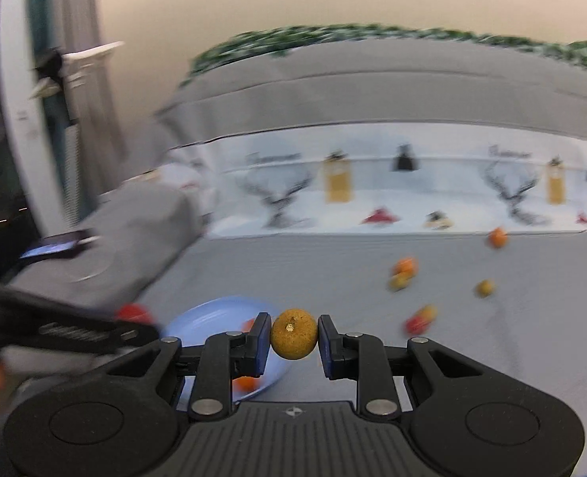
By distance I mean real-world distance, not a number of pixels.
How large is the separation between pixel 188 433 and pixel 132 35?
1.25 m

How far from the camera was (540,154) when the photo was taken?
1.790 ft

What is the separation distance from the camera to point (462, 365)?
0.232ft

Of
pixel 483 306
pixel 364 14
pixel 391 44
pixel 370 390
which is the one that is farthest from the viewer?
pixel 364 14

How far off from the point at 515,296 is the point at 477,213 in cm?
28.3

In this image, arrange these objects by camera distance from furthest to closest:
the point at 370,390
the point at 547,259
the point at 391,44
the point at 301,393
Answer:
the point at 391,44 → the point at 547,259 → the point at 301,393 → the point at 370,390

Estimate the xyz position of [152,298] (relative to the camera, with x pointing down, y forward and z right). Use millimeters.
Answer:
(108, 496, -260)

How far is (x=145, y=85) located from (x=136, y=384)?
1.15m

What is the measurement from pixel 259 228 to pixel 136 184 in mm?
317

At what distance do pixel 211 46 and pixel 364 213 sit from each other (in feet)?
2.34

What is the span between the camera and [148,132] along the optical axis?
774mm

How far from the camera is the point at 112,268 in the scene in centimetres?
42.5

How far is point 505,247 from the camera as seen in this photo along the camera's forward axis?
1.628ft

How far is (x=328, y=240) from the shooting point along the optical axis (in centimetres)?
63.1

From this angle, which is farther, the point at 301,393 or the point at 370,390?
the point at 301,393

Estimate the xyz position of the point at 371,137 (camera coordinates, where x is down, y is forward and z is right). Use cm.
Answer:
(-24.0, 65.7, 18.3)

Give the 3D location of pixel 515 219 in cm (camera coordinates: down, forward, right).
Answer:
(-5.3, 57.0, 53.5)

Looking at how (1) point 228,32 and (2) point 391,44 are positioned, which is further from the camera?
(1) point 228,32

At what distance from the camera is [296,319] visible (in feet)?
0.41

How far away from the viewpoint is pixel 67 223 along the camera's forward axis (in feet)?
2.95

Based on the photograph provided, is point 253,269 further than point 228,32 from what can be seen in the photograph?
No

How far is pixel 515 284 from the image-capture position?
406mm

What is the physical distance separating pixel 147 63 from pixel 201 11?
27.9cm
